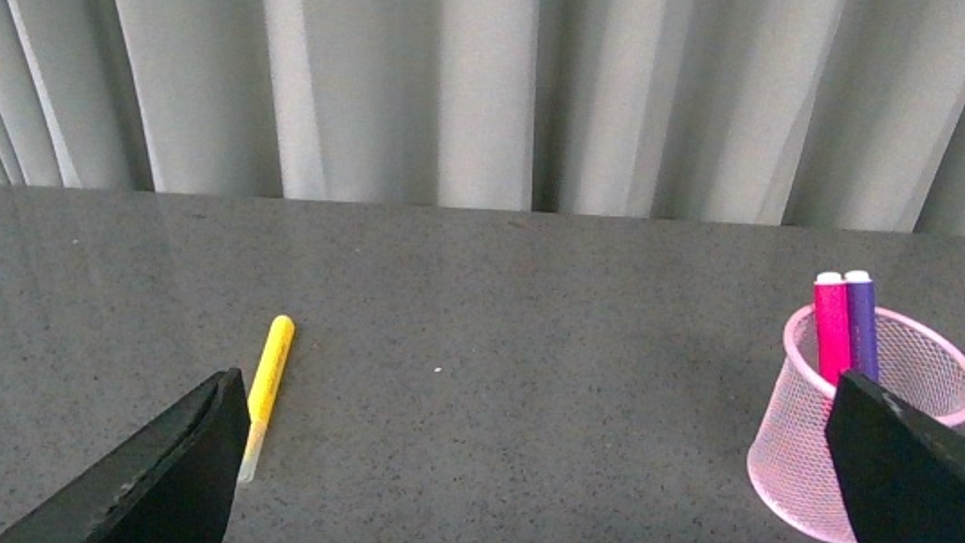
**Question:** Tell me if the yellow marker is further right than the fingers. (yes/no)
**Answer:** No

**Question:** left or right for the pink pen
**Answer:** Right

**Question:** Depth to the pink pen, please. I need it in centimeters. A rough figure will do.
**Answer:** 35 cm

